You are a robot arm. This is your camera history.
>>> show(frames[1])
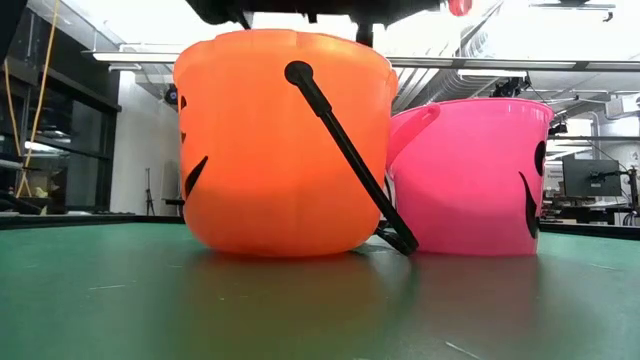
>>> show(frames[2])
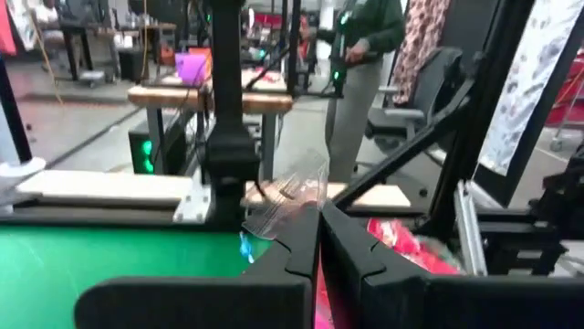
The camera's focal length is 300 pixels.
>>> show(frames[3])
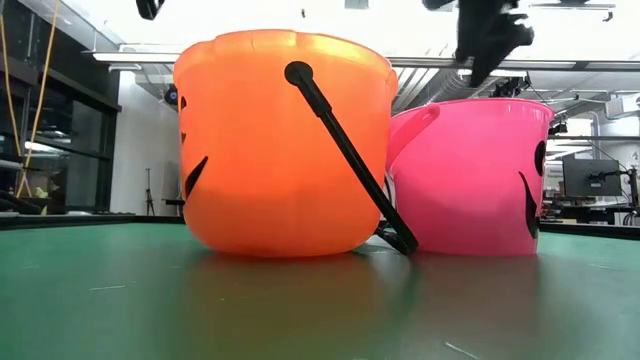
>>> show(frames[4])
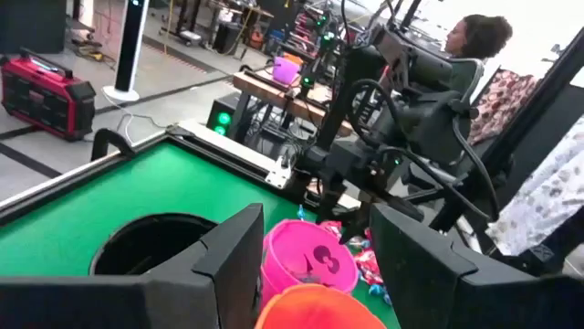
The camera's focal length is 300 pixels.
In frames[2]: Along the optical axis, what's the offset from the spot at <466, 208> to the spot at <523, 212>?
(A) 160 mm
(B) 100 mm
B
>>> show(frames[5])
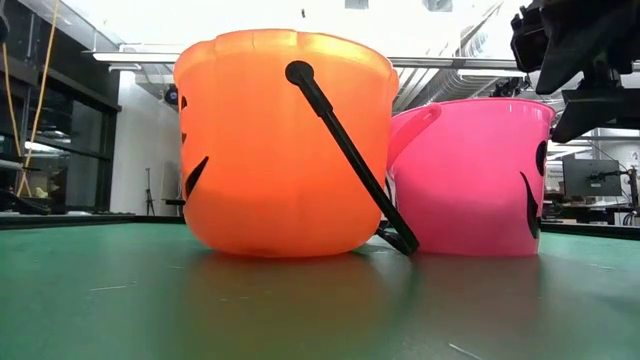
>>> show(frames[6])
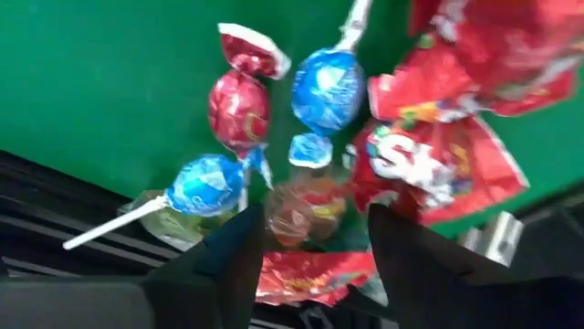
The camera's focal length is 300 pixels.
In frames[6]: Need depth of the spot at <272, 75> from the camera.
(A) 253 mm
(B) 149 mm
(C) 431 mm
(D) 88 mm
D
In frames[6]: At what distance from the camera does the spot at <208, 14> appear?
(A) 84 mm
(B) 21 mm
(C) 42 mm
A
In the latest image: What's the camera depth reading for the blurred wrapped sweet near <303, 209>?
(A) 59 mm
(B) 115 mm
B
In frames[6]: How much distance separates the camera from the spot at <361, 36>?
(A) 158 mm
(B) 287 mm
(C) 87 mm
C
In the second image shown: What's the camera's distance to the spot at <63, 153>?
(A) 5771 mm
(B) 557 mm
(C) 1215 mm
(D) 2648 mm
D
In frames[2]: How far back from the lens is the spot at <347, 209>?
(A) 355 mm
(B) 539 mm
B
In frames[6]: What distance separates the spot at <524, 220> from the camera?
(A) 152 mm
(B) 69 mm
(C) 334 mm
A
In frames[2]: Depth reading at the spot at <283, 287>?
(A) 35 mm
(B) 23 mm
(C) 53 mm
A
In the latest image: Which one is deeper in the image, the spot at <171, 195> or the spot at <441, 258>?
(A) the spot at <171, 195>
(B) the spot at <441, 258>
A
